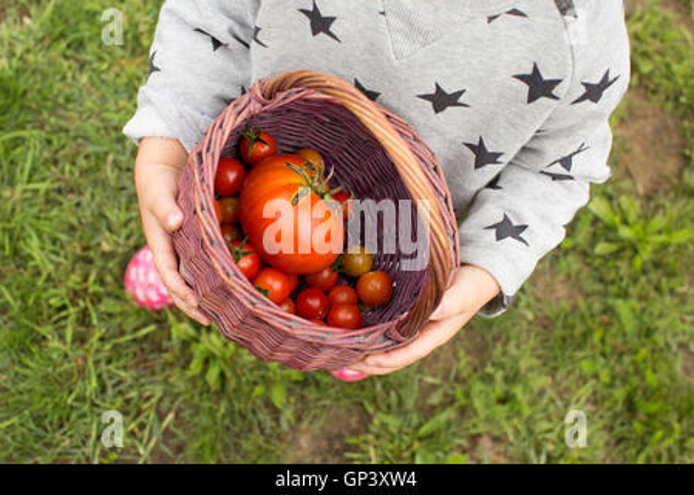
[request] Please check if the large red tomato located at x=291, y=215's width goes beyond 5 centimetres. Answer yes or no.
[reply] yes
